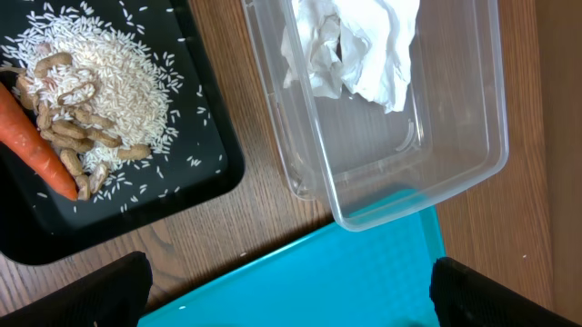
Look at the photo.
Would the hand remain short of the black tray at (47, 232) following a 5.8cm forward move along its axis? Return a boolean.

True

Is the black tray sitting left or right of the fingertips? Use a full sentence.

To bring the tool in line with the black tray, nudge it left.

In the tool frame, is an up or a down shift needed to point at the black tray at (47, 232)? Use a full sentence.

For pointing at the black tray at (47, 232), the required vertical shift in gripper coordinates is down.

